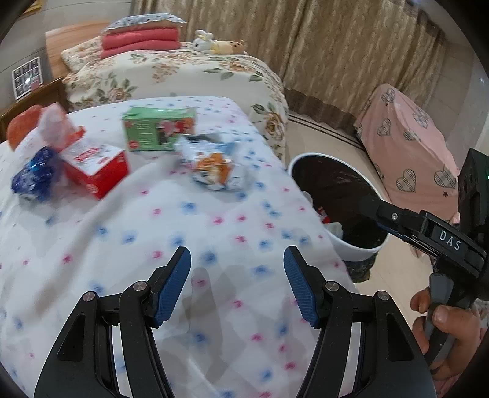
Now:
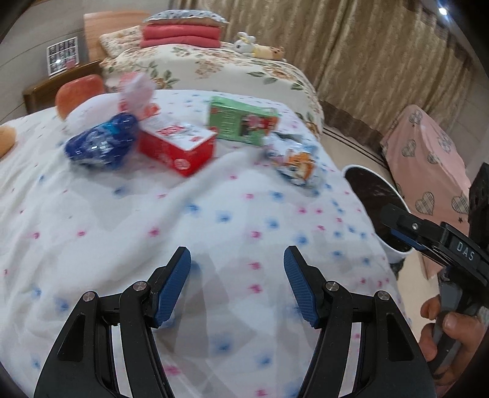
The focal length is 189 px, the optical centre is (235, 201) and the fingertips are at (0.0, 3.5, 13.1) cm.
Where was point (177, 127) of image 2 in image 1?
[93, 149]
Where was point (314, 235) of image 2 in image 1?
[229, 250]
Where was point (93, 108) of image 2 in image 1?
[29, 143]
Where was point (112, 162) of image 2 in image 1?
[39, 195]
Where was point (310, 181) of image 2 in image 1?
[230, 183]
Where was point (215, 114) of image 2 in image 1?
[130, 127]
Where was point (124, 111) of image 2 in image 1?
[46, 145]
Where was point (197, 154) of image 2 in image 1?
[103, 176]
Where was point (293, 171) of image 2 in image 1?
[204, 176]
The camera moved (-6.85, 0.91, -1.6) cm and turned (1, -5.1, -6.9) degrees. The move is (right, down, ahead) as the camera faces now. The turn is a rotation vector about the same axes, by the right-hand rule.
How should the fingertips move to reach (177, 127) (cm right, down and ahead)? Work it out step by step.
Match in image 1: (93, 149)
Lens distortion: too large to triangulate
Depth ≈ 18.4 cm
Right of the camera ≈ -6.2 cm
Down from the camera ≈ -7.8 cm
From the fingertips = (right, down, depth) - fingertips = (-6.2, -7.8, 18.4) - (0.0, 3.5, 13.1) = (-6.2, -11.3, 5.3) cm
Is that point where the fingertips would close? no
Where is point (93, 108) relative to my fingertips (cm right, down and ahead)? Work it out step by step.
Match in image 1: (29, 143)
Lens distortion: too large to triangulate
Depth ≈ 16.3 cm
Right of the camera ≈ -17.6 cm
Down from the camera ≈ -11.5 cm
From the fingertips = (right, down, depth) - fingertips = (-17.6, -11.5, 16.3) - (0.0, 3.5, 13.1) = (-17.6, -15.0, 3.2) cm
Is that point where the fingertips would close? no
